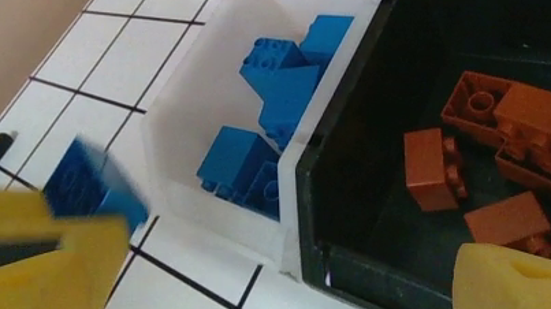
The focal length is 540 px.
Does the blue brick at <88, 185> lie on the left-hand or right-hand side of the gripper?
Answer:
Left.
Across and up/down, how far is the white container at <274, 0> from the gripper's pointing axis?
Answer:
0.9 centimetres to the right; 5.2 centimetres down.
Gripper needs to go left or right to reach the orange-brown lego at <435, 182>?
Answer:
Right.
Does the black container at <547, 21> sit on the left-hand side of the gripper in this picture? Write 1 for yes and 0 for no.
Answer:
0
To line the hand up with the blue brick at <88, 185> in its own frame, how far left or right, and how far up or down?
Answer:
7.6 centimetres to the left; 7.5 centimetres down.
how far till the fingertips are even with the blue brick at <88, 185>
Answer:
12.2 centimetres.
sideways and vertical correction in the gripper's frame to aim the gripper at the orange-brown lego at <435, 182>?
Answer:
8.4 centimetres to the right; 9.0 centimetres down.
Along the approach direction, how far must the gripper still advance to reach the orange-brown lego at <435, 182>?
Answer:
14.4 centimetres.
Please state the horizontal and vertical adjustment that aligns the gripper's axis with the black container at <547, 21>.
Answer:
14.7 centimetres to the right; 2.5 centimetres down.
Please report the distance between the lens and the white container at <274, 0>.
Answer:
39.0 centimetres.
